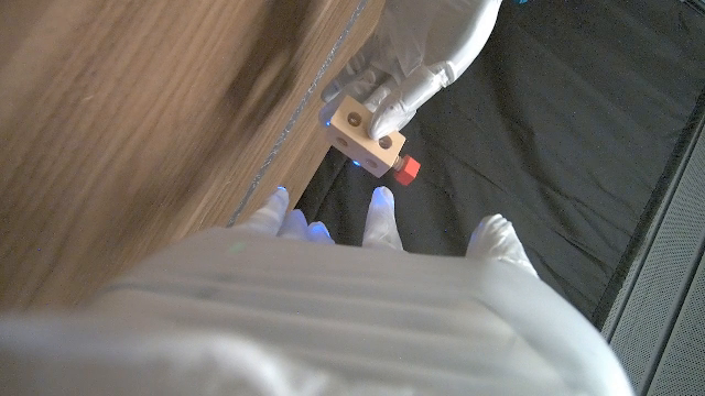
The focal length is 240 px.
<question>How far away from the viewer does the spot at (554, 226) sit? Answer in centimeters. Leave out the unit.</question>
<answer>65.5</answer>
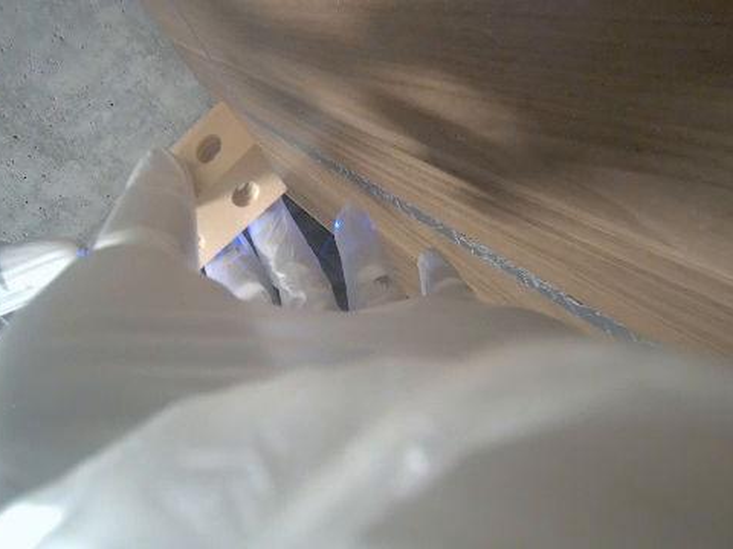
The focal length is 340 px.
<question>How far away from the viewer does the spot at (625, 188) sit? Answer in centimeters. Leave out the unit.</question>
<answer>14.6</answer>
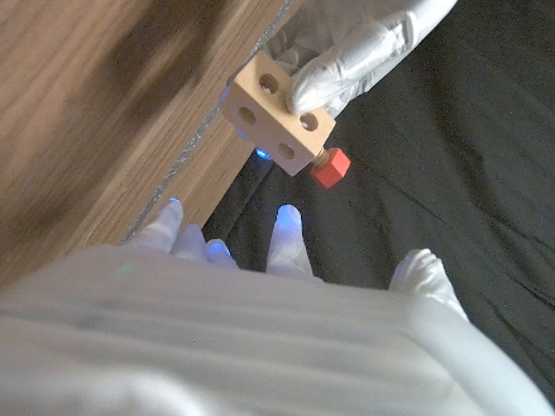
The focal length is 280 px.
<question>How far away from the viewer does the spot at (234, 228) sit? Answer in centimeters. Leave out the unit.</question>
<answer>60.3</answer>
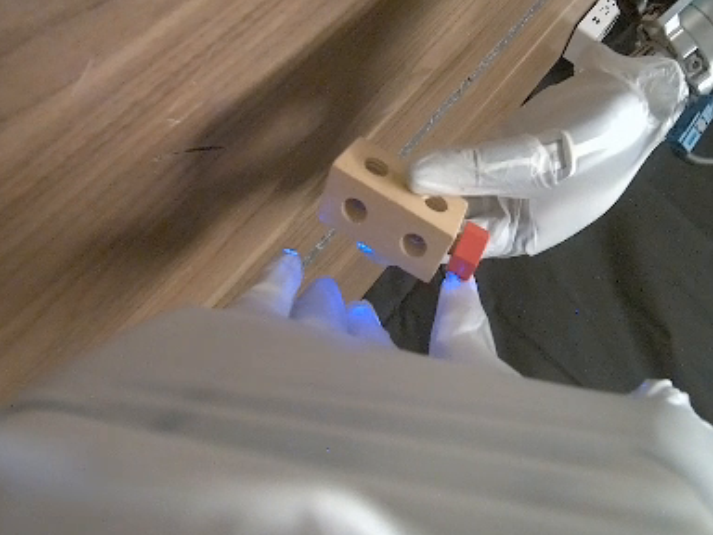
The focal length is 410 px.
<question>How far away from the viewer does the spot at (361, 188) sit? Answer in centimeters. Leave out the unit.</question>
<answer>17.5</answer>
